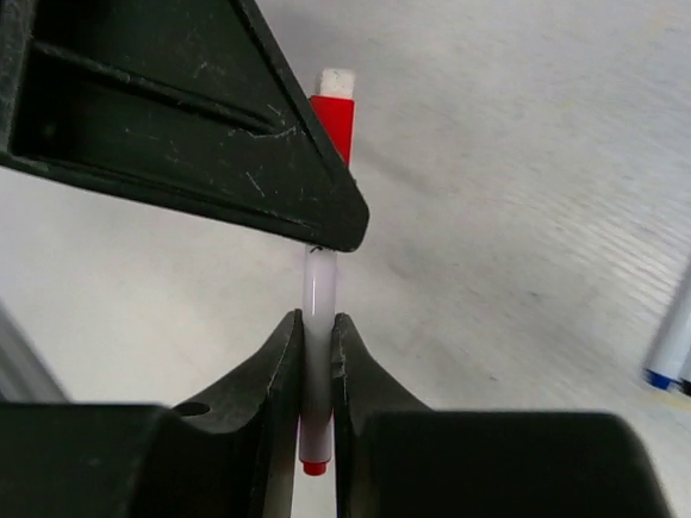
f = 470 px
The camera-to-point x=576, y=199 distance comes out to nineteen centimetres.
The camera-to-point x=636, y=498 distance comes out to three centimetres.
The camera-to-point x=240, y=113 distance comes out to ten centimetres.
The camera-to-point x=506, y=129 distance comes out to twenty centimetres.
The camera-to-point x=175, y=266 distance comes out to twenty-eight centimetres.
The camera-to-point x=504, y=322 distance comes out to nineteen centimetres.
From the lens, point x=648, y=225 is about seventeen centimetres away.
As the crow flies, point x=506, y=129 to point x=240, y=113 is thirteen centimetres.
